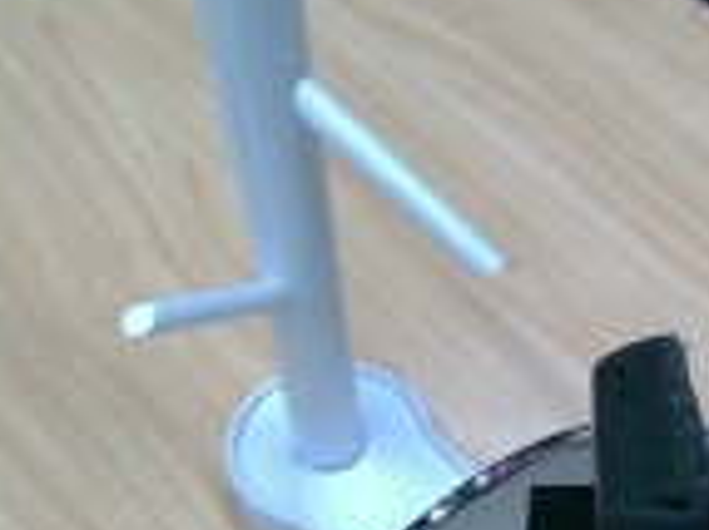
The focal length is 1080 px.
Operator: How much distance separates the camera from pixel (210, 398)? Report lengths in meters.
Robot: 0.352 m
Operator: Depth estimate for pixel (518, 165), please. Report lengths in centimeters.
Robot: 41.6 cm
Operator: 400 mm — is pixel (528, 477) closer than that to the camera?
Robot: yes
